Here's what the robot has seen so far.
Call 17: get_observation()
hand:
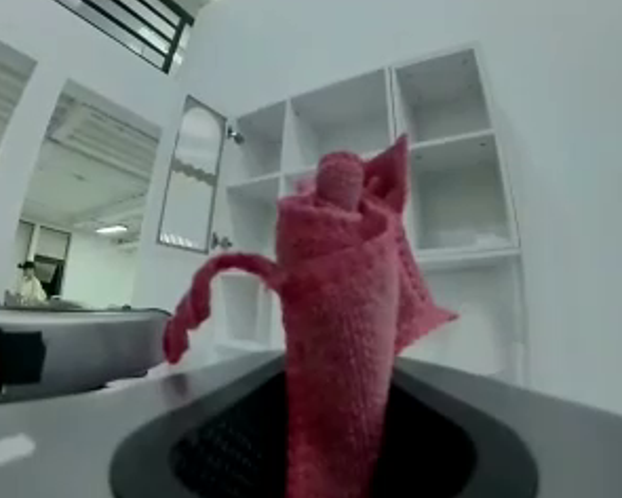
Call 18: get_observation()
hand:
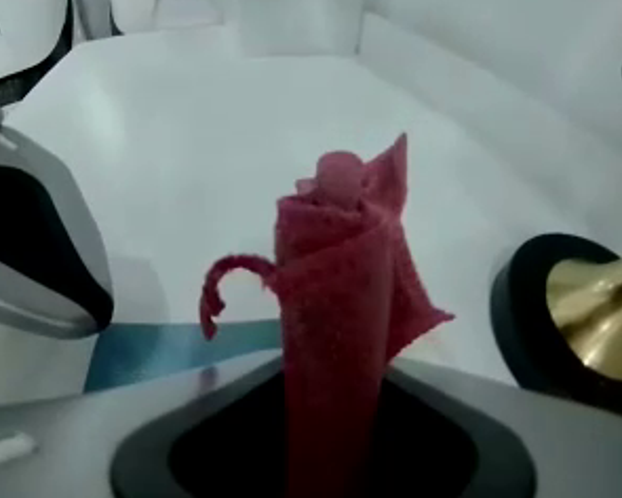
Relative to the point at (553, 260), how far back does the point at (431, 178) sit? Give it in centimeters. 8.9 centimeters.
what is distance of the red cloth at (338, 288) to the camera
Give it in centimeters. 7.8 centimeters.
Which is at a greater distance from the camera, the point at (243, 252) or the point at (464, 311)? The point at (243, 252).
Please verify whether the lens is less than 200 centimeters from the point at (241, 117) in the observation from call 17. Yes.
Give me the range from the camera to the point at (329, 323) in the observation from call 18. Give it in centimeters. 7.9 centimeters.
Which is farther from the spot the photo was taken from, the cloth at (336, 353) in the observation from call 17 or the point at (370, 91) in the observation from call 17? The point at (370, 91) in the observation from call 17.
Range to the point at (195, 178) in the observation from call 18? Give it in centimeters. 25.6 centimeters.
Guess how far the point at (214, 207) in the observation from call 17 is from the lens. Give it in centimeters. 114.1 centimeters.
